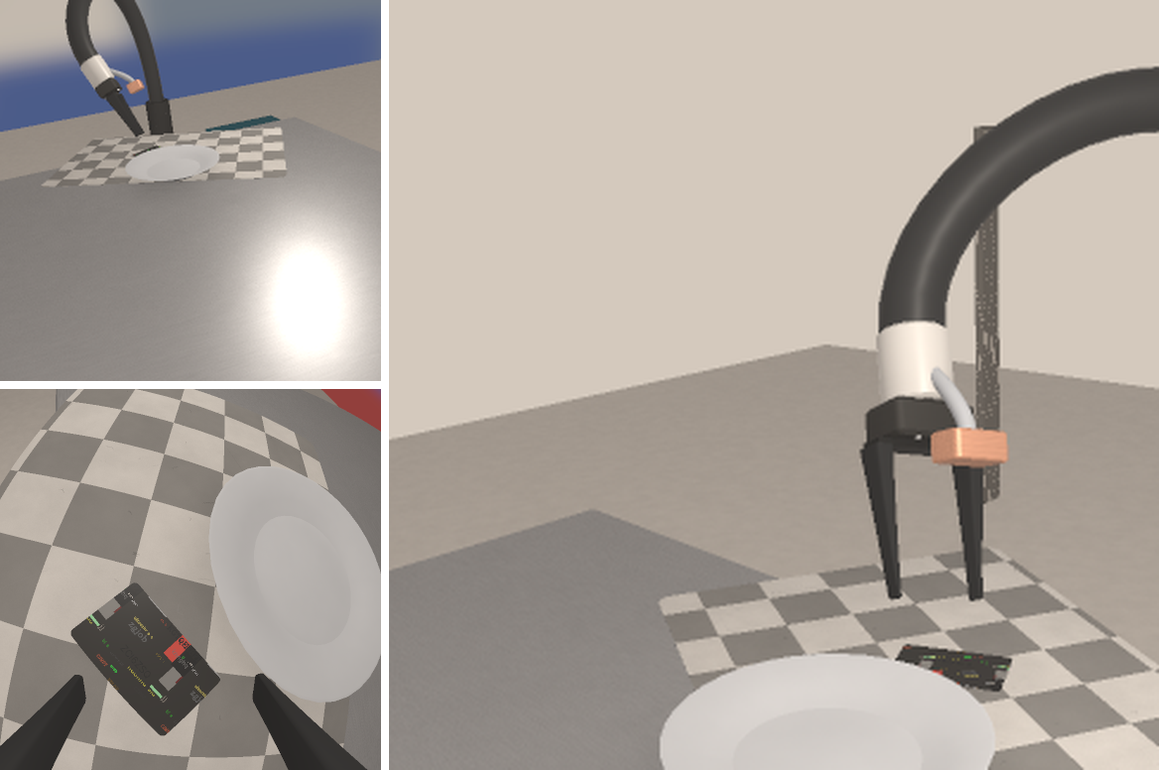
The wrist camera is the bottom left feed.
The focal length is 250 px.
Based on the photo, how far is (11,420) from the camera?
1138mm

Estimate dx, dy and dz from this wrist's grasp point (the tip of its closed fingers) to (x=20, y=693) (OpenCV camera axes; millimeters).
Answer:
(-90, 21, 16)

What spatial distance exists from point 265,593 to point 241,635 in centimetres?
5.3

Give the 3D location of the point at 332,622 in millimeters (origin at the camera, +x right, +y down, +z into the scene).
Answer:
(130, 38, 201)

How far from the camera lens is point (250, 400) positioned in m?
0.319

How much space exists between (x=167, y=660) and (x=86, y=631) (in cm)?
5.2

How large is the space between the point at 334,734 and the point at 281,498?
0.224m

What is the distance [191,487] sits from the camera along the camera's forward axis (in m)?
0.205

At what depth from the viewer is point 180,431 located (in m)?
0.231

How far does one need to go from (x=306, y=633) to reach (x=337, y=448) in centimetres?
37.7

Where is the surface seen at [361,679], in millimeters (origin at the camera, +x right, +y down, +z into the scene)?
(149, 84, 170)

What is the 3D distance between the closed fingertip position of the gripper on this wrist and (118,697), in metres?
0.054

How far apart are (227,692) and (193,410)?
0.969ft

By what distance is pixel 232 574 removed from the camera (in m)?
0.168

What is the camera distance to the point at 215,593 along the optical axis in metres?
0.177

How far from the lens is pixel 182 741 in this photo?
13.4 cm

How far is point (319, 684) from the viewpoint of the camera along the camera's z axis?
15.9 cm

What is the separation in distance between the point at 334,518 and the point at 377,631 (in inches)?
5.01

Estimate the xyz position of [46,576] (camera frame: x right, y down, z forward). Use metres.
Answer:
(-0.091, -0.002, 0.142)

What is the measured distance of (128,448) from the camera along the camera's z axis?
0.657ft
